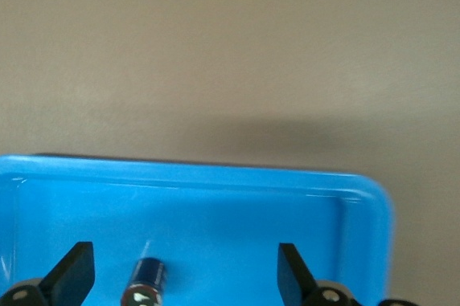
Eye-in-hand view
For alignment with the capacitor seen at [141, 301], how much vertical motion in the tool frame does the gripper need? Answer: 5.8 centimetres down
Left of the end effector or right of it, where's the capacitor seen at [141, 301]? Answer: left
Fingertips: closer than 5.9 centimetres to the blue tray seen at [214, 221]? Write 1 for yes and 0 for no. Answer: 0
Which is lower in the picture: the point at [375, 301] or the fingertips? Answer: the point at [375, 301]
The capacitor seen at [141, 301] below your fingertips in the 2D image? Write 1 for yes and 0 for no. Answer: 1
